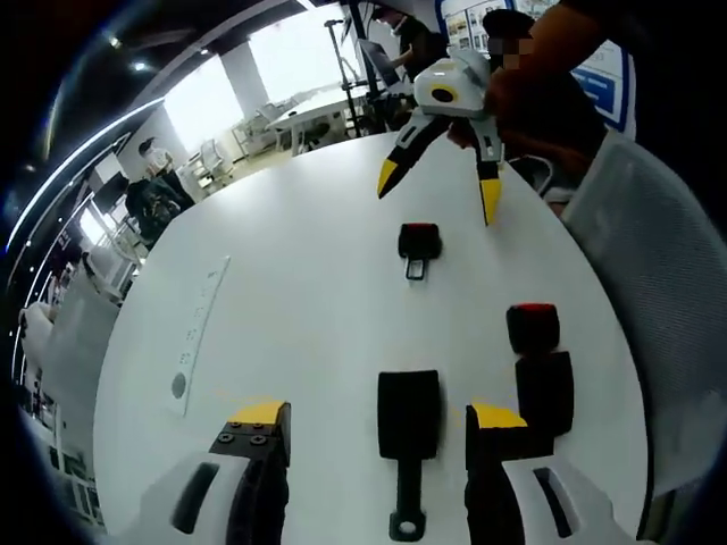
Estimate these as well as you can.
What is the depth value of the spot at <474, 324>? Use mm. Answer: About 223 mm.
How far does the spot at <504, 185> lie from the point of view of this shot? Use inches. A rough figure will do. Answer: About 13 in.
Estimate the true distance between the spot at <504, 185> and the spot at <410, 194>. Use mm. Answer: About 168 mm.
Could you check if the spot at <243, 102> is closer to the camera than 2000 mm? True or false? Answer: False.
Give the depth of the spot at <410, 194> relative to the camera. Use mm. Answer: About 367 mm.
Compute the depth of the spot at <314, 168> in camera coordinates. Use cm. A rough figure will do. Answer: About 52 cm.
